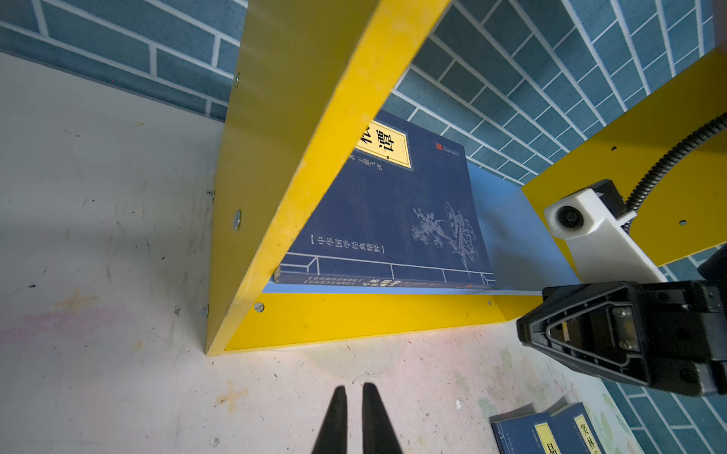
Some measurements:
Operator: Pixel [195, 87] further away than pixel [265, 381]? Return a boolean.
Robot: true
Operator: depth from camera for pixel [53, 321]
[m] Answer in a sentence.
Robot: It's roughly 0.185 m from the lens.
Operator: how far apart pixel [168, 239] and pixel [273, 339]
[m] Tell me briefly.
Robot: Estimated: 0.140 m.
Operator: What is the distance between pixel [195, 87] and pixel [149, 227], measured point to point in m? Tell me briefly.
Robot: Around 0.211 m.
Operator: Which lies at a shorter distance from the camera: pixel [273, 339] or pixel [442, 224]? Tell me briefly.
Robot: Looks like pixel [442, 224].
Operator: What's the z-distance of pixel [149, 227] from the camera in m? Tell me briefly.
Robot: Approximately 0.248 m.
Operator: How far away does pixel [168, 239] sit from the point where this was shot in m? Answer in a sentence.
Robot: I'd say 0.252 m.
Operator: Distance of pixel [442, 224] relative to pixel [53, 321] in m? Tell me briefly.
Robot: 0.295 m or so.
